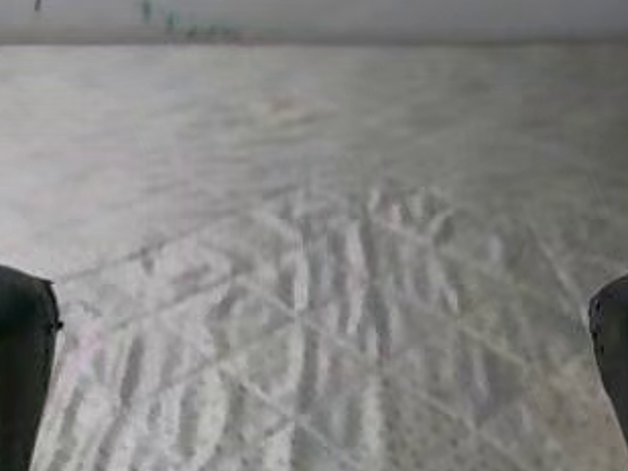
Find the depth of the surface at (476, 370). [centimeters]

71.9 centimeters

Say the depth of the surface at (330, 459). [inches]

24.9 inches

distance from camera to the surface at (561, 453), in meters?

0.642 meters

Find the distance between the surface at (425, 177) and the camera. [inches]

39.2 inches

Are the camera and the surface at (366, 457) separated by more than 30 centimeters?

yes

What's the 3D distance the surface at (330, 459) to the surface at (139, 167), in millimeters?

512 millimeters

